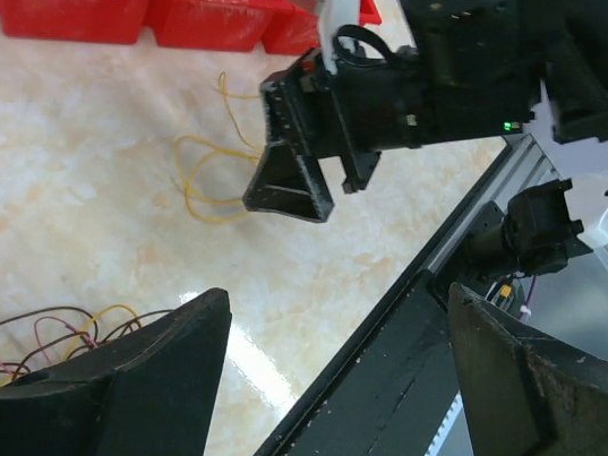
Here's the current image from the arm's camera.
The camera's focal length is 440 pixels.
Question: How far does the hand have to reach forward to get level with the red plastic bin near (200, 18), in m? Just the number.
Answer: 0.33

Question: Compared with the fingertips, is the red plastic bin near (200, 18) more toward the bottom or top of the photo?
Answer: top

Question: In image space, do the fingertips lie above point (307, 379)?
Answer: yes

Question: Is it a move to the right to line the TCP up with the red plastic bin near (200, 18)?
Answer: no

